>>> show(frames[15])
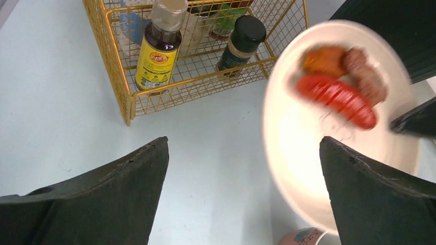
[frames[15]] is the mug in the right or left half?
Right.
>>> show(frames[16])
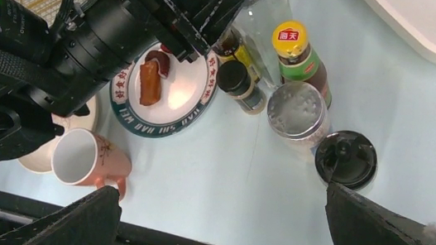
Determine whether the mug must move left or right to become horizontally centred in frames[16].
Right.
